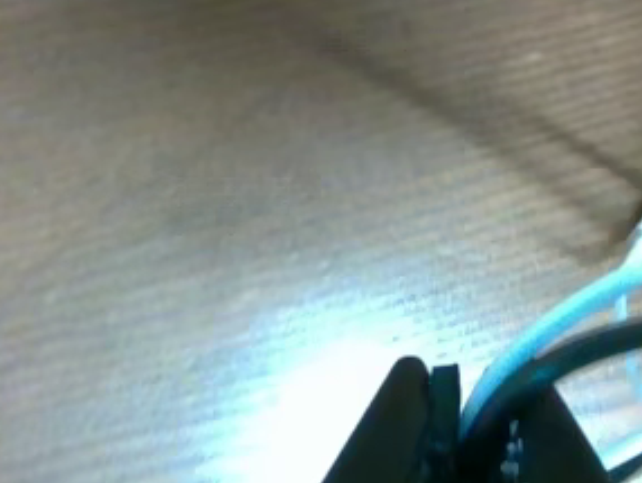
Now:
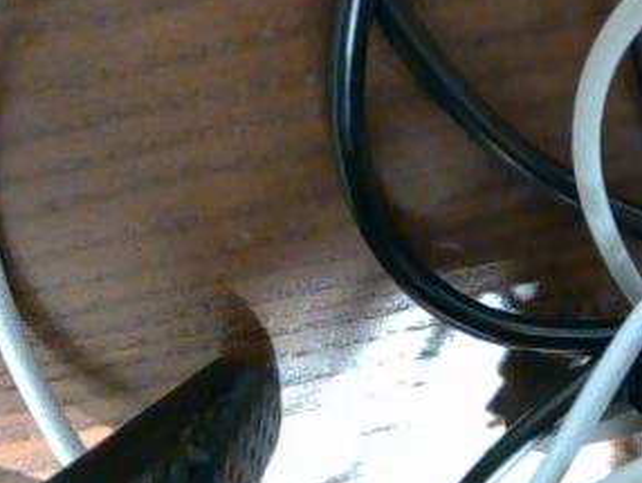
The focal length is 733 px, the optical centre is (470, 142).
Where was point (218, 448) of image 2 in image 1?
on the gripper
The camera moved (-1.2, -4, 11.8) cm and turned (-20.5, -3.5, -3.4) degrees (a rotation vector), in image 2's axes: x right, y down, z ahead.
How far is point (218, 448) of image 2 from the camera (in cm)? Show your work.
Same point in image 1: it moves with the camera, so can't triangulate
Depth by eye: about 8.3 cm
